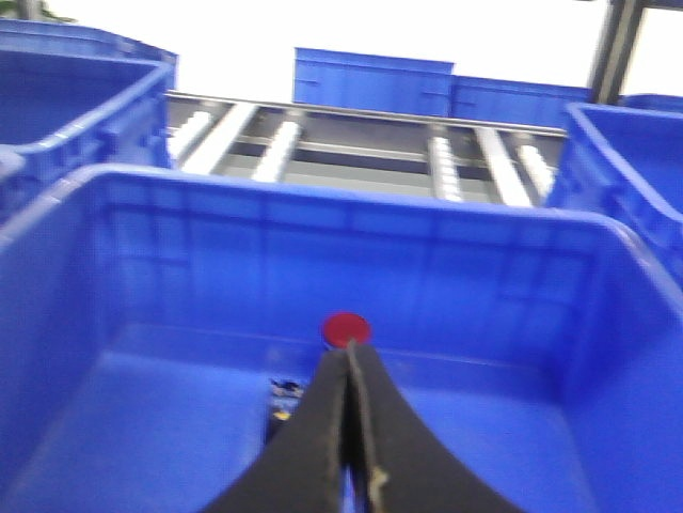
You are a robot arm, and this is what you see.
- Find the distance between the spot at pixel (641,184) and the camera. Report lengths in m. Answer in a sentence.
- Seen from the camera, the spot at pixel (641,184) lies at a depth of 0.452 m.
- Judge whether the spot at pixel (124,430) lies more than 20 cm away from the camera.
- yes
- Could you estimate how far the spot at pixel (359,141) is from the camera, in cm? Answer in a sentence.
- Measured from the camera, the spot at pixel (359,141) is 94.6 cm away.
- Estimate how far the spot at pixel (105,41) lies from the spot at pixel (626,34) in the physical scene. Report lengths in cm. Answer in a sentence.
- The actual distance between the spot at pixel (626,34) and the spot at pixel (105,41) is close to 135.3 cm.
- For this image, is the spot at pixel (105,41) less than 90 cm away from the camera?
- no
